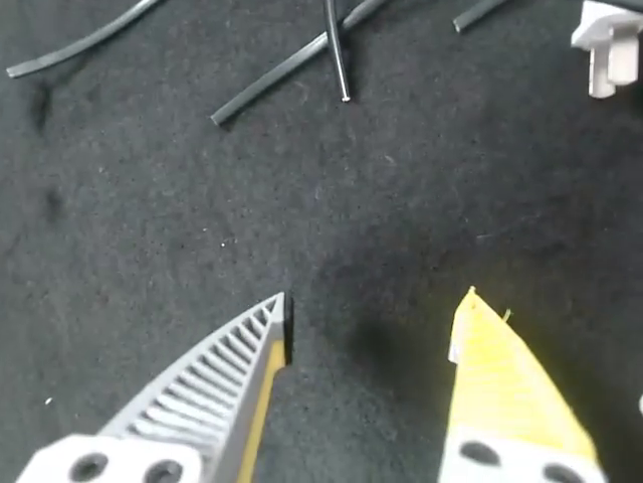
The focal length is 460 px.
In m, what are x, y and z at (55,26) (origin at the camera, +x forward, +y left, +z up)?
(0.194, 0.108, 0.089)

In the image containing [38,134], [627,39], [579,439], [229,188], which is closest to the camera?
[579,439]

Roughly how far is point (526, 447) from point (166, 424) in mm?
60

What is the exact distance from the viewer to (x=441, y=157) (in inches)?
5.59

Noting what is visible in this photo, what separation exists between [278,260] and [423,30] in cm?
8.8

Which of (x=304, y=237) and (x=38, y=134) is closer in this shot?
(x=304, y=237)

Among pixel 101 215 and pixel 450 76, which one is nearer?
pixel 450 76

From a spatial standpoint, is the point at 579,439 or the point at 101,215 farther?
the point at 101,215

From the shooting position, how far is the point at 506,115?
13.8 centimetres

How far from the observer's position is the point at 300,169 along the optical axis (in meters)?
0.15

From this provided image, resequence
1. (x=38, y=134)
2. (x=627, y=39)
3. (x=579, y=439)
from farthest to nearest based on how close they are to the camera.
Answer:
(x=38, y=134)
(x=627, y=39)
(x=579, y=439)

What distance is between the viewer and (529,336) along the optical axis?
129 mm

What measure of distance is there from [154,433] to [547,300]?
10.7cm

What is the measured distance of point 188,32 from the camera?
174 millimetres

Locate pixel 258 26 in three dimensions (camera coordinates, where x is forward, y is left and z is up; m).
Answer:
(0.166, 0.019, 0.076)

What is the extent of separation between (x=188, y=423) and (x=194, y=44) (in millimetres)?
140

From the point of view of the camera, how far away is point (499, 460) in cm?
6.7

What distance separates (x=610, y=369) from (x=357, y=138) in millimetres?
98

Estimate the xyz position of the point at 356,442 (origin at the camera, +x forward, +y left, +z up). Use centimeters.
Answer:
(13.9, -1.4, -6.3)

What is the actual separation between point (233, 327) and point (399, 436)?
0.06 m

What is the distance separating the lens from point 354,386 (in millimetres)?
141

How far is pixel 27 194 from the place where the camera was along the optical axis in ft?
0.61

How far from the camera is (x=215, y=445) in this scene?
0.08m
